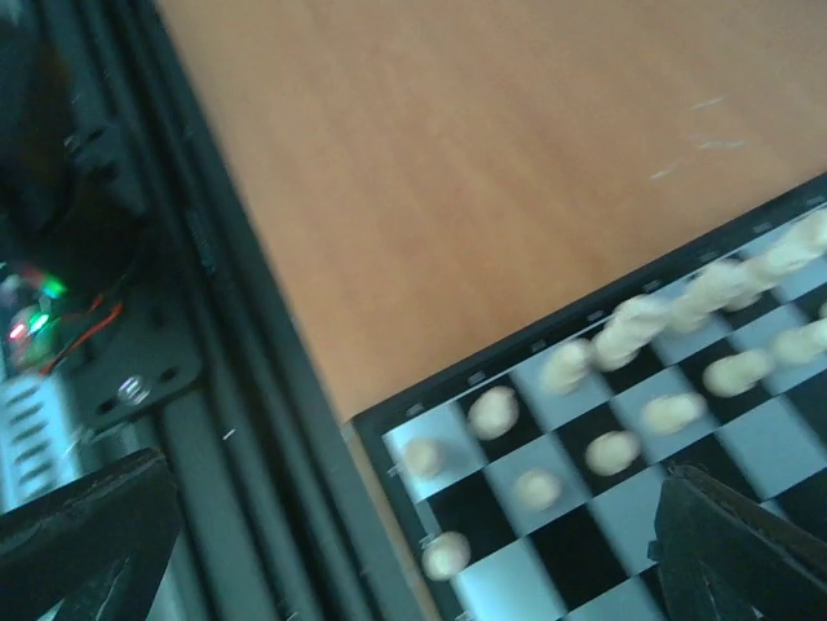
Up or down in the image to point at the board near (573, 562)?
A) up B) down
B
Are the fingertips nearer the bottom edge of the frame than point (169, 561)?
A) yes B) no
B
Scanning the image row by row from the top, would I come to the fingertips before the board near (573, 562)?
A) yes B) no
A
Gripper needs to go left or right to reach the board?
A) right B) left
A
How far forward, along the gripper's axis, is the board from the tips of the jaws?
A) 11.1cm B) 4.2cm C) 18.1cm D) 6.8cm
D
